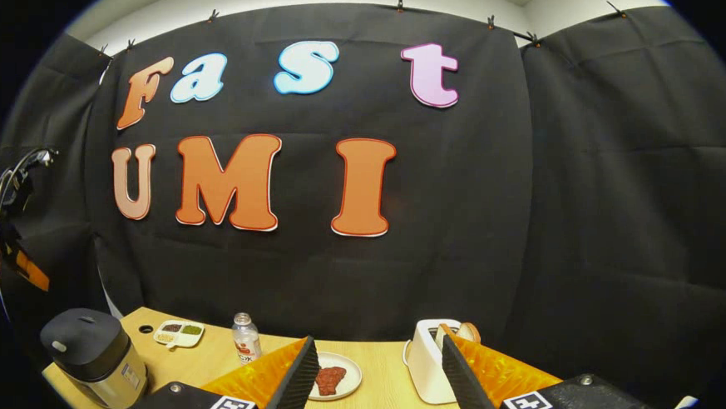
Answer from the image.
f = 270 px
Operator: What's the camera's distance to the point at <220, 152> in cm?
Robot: 69.8 cm, roughly.
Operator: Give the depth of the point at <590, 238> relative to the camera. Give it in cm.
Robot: It's about 53.5 cm away.
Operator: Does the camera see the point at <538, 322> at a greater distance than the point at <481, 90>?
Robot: no
